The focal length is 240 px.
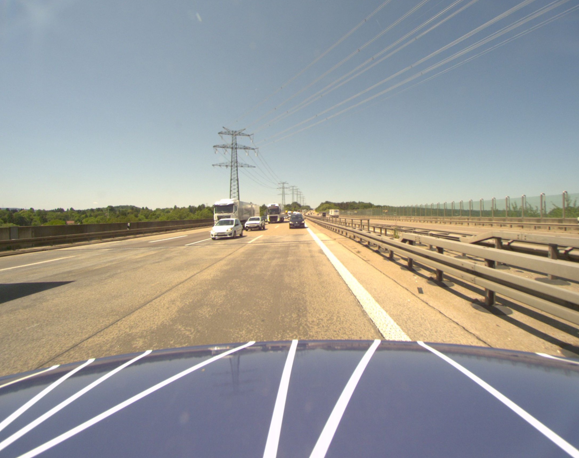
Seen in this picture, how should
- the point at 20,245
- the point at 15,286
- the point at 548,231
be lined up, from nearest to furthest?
the point at 15,286 → the point at 20,245 → the point at 548,231

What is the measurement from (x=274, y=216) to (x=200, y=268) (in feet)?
130

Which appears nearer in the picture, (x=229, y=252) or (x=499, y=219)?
(x=229, y=252)

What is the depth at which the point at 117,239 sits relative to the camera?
2059 cm

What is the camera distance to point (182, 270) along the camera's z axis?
8.00 metres

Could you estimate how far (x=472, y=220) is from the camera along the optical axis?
3330 centimetres

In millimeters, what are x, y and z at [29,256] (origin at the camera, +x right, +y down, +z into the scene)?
(-13302, 1399, 12896)

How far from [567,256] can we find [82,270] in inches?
537

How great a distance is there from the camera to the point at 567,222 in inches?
842

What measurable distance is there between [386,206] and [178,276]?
223 ft

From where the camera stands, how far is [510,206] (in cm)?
2755

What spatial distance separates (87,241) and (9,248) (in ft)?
19.5

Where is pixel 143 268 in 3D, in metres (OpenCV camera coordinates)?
(-5.02, 1.33, 8.58)

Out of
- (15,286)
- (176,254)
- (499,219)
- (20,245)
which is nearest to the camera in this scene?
(15,286)

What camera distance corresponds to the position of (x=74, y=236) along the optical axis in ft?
54.8

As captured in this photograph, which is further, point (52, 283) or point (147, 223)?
point (147, 223)

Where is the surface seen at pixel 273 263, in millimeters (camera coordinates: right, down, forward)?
(-537, 1176, 8409)

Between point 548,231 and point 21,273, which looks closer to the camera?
point 21,273

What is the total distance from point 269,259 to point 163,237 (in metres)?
17.4

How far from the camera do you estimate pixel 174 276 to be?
7194 millimetres

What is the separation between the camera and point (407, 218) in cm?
5104

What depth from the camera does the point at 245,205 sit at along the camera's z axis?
33341mm

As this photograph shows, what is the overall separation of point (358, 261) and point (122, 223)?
22.9 m
